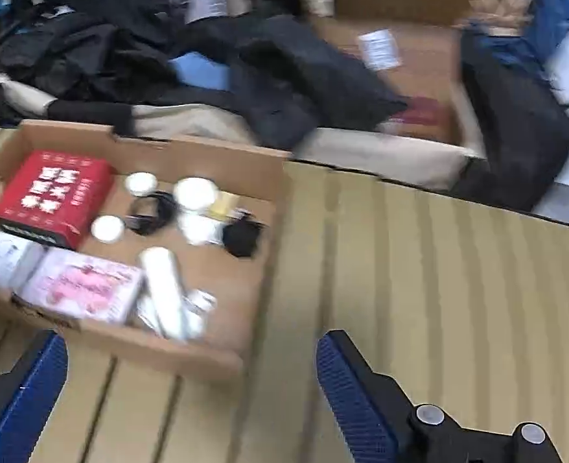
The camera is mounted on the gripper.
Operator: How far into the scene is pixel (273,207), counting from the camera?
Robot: Approx. 420 millimetres
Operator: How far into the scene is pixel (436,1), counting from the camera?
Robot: Approx. 434 millimetres
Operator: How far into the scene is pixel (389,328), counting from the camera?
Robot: Approx. 364 millimetres
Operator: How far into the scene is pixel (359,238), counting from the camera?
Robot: Approx. 419 millimetres
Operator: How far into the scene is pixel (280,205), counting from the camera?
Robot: Approx. 427 millimetres
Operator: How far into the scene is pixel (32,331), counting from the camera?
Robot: Approx. 305 millimetres
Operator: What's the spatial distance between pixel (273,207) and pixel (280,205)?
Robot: Approx. 11 millimetres
